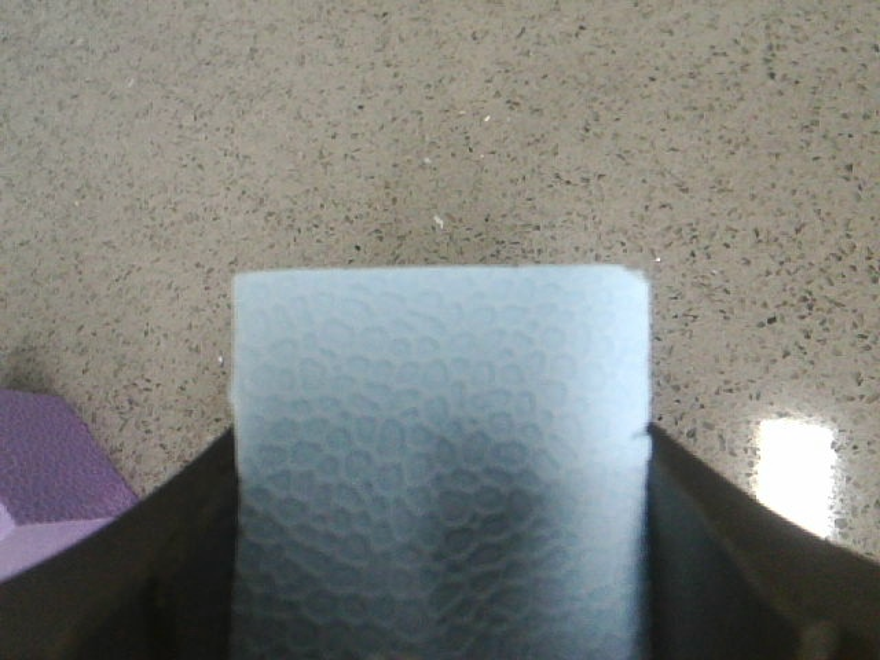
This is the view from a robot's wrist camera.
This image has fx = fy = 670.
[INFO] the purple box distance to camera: 21.3 centimetres.
